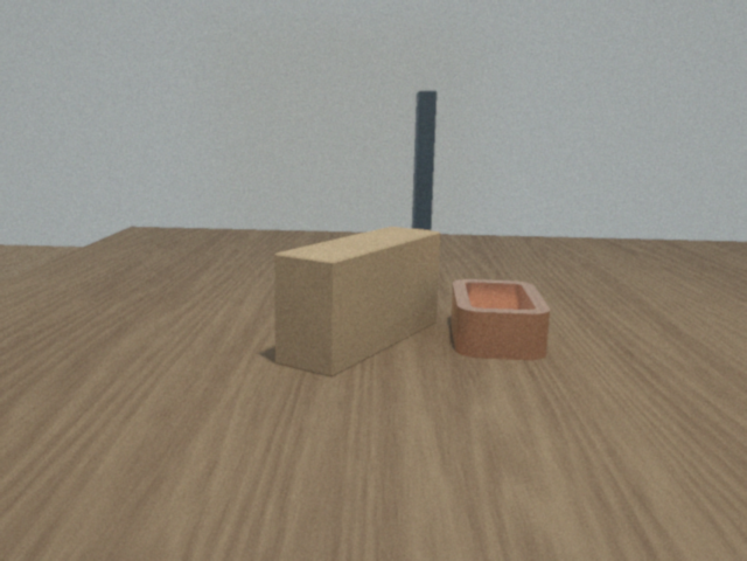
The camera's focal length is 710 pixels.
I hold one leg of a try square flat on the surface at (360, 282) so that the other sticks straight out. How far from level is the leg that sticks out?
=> about 0 degrees
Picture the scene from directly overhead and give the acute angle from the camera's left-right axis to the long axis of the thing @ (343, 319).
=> about 59 degrees
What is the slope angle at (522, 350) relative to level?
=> about 90 degrees
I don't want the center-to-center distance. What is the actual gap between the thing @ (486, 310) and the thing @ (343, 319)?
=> about 9 millimeters
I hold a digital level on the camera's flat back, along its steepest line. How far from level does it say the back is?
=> about 77 degrees
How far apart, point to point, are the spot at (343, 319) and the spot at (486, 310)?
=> about 83 millimeters
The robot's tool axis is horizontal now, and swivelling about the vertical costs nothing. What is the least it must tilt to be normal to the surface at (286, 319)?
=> about 0 degrees
